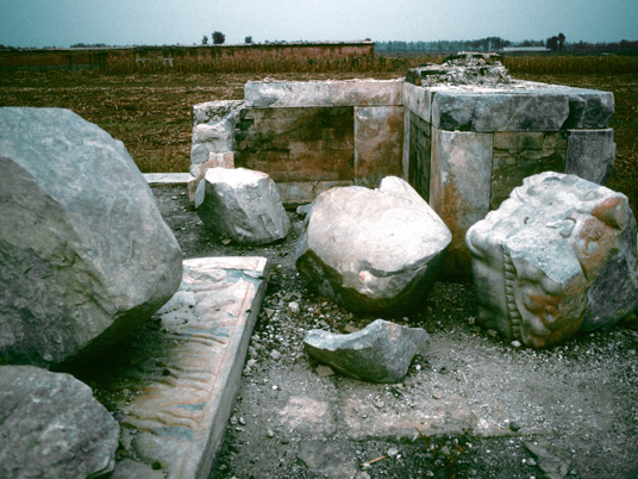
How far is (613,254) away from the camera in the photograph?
3049 mm

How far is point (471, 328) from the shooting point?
11.6ft

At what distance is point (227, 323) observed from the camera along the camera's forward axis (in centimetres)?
321

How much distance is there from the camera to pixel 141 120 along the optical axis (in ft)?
45.3

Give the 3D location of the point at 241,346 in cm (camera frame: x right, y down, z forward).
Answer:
(-46, 63, 304)

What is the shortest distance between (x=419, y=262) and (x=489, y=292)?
1.68 feet

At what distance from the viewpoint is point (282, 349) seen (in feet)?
10.9

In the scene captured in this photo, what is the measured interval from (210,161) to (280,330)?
123 inches

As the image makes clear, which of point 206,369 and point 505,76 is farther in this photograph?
point 505,76

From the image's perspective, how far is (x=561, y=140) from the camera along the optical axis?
12.7 feet

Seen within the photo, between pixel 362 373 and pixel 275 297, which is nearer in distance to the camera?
pixel 362 373

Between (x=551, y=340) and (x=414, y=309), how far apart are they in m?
0.93

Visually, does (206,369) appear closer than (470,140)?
Yes

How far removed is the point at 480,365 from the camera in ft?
10.2

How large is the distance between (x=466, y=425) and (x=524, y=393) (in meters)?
0.46

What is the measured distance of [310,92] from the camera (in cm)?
590

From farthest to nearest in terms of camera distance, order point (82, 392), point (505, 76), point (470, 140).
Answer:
1. point (505, 76)
2. point (470, 140)
3. point (82, 392)

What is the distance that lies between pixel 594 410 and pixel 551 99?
221 centimetres

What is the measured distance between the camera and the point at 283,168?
615 cm

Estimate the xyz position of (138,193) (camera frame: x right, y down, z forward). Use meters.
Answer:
(-0.86, -0.22, 2.47)

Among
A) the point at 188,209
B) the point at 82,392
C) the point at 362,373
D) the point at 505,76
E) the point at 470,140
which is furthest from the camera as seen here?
the point at 188,209

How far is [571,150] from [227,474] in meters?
3.28

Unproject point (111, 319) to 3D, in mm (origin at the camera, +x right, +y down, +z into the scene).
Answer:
(-925, 358, 2319)
